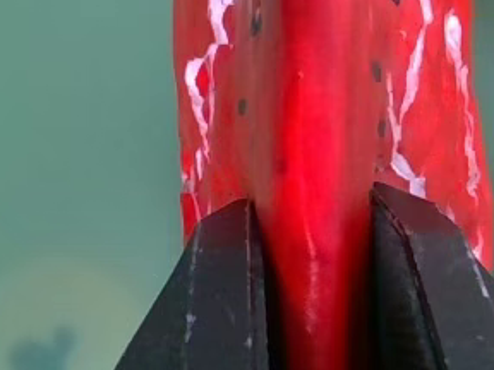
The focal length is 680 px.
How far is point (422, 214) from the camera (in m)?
0.077
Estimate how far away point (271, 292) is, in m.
0.074
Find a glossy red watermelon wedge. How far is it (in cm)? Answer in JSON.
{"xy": [323, 4], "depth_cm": 7.4}
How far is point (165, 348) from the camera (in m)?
0.064
